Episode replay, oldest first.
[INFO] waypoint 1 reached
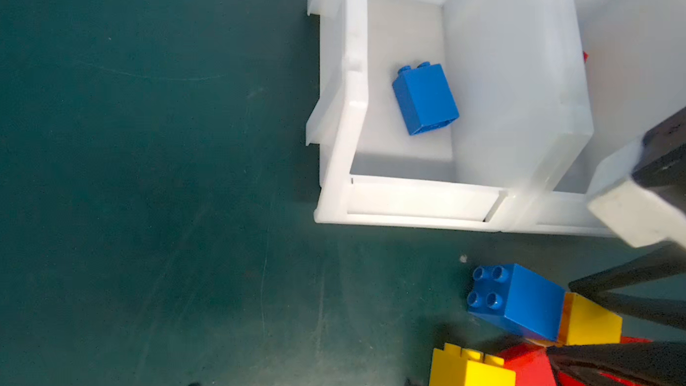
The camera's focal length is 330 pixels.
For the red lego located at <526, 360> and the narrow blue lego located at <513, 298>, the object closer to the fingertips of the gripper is the narrow blue lego.
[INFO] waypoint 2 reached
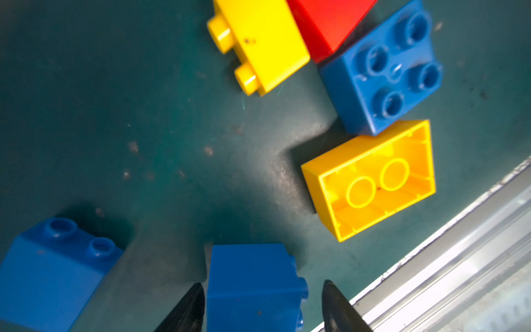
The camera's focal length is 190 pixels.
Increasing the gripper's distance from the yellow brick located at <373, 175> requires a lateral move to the left.
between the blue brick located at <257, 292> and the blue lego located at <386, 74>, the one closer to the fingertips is the blue brick.
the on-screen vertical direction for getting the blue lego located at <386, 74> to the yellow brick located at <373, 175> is down
